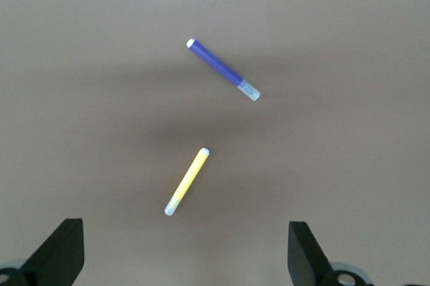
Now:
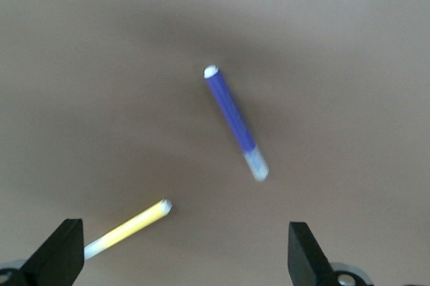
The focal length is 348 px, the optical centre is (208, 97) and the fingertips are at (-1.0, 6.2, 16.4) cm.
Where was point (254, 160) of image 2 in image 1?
[246, 88]
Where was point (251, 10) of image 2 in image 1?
out of view
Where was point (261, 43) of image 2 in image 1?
[213, 10]
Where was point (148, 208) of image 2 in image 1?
[195, 158]
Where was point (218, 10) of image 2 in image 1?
[177, 3]
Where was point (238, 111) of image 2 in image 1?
[219, 60]
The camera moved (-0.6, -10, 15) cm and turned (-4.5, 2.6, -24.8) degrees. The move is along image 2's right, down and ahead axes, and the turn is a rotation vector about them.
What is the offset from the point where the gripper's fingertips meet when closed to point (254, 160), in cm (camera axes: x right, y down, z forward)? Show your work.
Match in image 1: (246, 88)
Lens distortion: small
With the camera's turn undone = (246, 88) rotated by (4.5, -2.6, 24.8) degrees = (237, 75)
Parallax in y = 75 − 160 = -85 px
Pixels from centre = 75 − 97 = -22 px
Depth = (focal length × move down − pixels from centre × move ahead) / parallax = (348 × (-10) − (-22) × 15) / (-85) = (-3480 − (-330)) / (-85) = -3150 / (-85) = 37.1 cm
Right of the camera = (x − centre x) × depth / focal length = (254 − 208) × 37.1 / 348 = 4.9 cm
Down from the camera = (y − centre y) × depth / focal length = (160 − 97) × 37.1 / 348 = 6.7 cm
From the fingertips = (right, down, depth) − fingertips = (4.9, 6.7, 37.1) − (-1.0, 6.2, 16.4) = (5.9, 0.5, 20.7) cm
Between the fingers? no
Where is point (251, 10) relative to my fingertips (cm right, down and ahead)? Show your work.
Match in image 1: out of view, so can't triangulate
Depth ≈ 32.0 cm
Right of the camera = (x − centre x) × depth / focal length = (251 − 208) × 32.0 / 348 = 4.0 cm
Down from the camera = (y − centre y) × depth / focal length = (10 − 97) × 32.0 / 348 = -8.0 cm
From the fingertips = (right, down, depth) − fingertips = (4.0, -8.0, 32.0) − (-1.0, 6.2, 16.4) = (5.0, -14.2, 15.6) cm
Between the fingers? no
